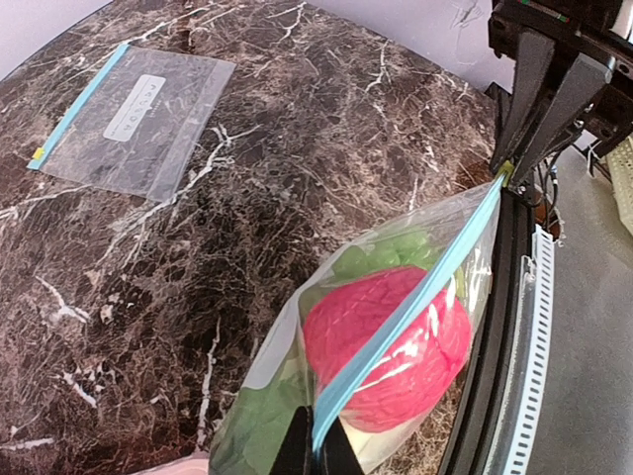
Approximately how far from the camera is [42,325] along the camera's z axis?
224 millimetres

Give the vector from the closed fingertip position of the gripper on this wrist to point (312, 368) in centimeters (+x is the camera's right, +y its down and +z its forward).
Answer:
(-0.1, -1.2, 1.3)

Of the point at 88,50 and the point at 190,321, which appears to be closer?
the point at 190,321

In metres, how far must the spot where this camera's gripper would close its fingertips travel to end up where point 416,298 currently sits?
0.048

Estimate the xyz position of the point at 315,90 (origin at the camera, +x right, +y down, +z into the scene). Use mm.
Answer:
(10, -196, 420)

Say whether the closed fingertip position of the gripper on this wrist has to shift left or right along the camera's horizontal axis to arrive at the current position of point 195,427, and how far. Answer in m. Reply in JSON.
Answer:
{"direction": "left", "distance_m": 0.090}

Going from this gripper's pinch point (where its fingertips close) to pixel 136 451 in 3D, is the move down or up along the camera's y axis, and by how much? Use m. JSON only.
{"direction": "down", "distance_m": 0.112}

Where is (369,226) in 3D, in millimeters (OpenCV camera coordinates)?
(64, -14, 347)

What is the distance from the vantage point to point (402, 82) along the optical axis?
0.482 m

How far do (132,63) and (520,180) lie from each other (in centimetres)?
45.7

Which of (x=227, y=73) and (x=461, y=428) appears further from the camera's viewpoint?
(x=227, y=73)

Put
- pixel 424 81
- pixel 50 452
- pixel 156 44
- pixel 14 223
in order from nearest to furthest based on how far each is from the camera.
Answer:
1. pixel 50 452
2. pixel 14 223
3. pixel 156 44
4. pixel 424 81

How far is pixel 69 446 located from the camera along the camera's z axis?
0.623ft

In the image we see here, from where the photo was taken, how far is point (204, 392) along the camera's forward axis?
0.242m

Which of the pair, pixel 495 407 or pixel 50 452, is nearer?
pixel 50 452

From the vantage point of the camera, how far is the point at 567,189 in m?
0.495

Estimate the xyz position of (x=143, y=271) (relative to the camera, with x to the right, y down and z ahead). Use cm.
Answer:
(-14.2, 2.8, 27.0)

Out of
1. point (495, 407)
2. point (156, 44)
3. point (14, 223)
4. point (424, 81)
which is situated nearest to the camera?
point (14, 223)

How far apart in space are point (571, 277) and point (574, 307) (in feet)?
0.156

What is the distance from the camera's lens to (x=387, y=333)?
9.2 cm

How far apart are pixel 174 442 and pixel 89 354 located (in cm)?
9.9

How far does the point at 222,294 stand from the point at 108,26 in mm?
468

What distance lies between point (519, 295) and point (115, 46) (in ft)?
2.105

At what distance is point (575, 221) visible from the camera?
0.460 metres

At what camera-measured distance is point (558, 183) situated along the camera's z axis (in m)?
0.492

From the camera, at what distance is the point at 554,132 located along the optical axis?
0.127 m

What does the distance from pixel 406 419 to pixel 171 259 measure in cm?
23.7
